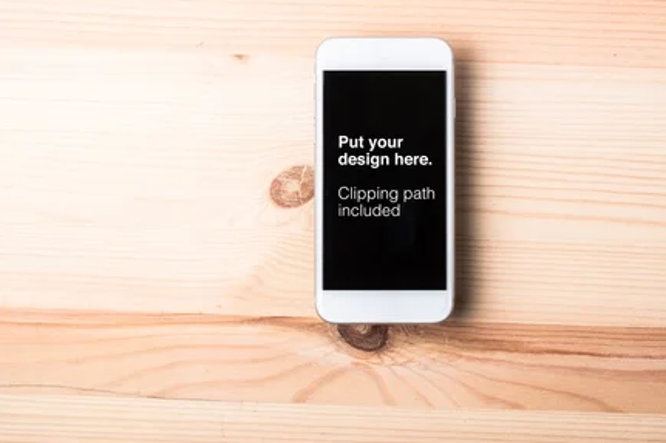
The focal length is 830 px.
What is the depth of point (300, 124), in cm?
41.2
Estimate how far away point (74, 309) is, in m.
0.415
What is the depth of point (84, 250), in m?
0.415
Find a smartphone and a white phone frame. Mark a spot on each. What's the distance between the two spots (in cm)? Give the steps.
Smartphone: at (383, 181), depth ≈ 40.1 cm
White phone frame: at (385, 300), depth ≈ 40.1 cm
Difference across the image ≈ 5.8 cm
Depth difference = 40.1 − 40.1 = 0.0 cm
Total distance = √(difference across the image² + depth difference²) = √(5.8² + 0.0²) = 5.8 cm
